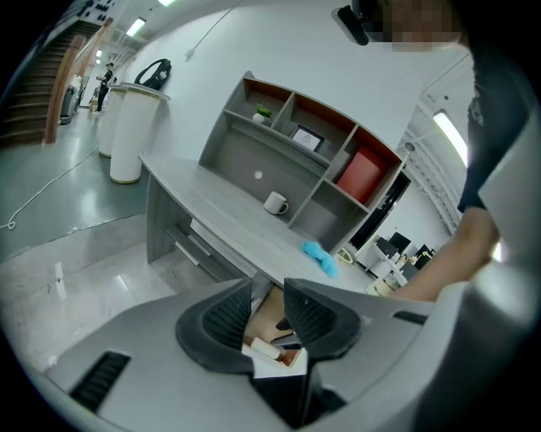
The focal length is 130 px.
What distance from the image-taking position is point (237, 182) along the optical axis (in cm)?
75.6

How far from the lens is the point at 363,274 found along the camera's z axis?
8.928 feet

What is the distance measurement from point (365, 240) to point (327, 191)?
11.183 ft

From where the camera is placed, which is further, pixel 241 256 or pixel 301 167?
pixel 301 167

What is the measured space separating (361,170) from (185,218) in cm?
110.0

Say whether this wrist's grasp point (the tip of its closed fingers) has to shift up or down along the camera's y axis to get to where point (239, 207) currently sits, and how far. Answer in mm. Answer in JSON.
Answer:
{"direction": "up", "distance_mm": 84}

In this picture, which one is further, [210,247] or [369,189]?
[210,247]

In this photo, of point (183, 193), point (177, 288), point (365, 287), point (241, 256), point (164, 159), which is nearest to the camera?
point (241, 256)

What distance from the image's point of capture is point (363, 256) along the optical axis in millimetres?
3020

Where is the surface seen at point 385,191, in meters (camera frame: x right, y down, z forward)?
(0.489, -0.100, 0.425)

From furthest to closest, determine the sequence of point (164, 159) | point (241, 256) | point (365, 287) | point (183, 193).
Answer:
1. point (365, 287)
2. point (164, 159)
3. point (183, 193)
4. point (241, 256)

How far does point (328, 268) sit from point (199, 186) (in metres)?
0.592

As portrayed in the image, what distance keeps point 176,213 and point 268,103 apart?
34.14 inches

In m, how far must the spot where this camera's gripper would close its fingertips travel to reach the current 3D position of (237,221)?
0.319

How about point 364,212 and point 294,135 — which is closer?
point 364,212

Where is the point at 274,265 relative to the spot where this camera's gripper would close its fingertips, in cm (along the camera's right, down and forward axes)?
(0.2, 7.8, 21.2)

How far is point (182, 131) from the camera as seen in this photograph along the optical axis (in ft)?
2.650

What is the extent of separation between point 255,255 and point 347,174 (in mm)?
552

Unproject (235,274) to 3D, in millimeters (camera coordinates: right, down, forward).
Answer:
(-205, 348, 693)

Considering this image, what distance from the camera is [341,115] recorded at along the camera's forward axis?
0.408 metres

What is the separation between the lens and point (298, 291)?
87mm

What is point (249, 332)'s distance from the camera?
292mm

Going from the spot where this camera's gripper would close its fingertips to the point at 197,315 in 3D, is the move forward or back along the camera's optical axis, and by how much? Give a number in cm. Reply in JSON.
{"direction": "back", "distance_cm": 5.9}

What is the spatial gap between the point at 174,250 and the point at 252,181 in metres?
0.851

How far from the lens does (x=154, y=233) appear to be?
1.986 ft

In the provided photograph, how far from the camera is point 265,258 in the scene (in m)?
0.325

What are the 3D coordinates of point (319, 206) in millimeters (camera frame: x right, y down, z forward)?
(263, -49, 648)
